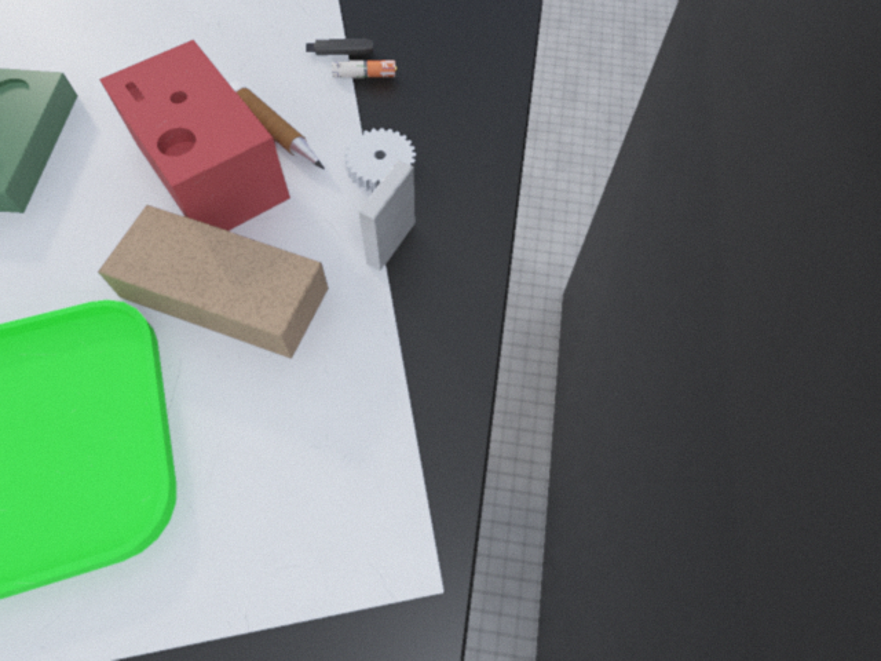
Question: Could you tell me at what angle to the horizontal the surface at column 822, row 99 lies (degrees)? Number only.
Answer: 90

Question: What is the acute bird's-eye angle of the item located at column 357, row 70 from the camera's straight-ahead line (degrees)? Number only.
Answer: 84

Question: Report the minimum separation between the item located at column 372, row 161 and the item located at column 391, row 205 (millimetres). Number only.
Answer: 21

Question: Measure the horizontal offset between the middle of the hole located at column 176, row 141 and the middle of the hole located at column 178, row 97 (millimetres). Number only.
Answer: 34

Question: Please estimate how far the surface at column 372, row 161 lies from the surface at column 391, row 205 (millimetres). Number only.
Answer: 72

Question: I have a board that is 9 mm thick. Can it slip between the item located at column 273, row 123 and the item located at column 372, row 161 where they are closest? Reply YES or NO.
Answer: YES

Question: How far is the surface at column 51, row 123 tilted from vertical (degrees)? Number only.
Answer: 0

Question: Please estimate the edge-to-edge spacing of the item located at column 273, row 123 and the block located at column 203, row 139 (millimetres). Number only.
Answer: 6

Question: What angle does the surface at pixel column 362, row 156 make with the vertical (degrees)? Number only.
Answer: 90

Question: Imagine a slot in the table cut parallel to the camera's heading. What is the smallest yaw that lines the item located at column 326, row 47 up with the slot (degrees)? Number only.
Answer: 84

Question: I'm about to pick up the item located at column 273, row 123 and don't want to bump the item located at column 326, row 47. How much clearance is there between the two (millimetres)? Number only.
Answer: 55

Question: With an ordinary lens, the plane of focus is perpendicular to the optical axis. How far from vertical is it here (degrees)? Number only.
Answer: 63

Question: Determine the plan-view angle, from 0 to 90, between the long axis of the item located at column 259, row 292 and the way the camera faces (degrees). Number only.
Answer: 72

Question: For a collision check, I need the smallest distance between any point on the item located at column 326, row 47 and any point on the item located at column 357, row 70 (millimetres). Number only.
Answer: 14

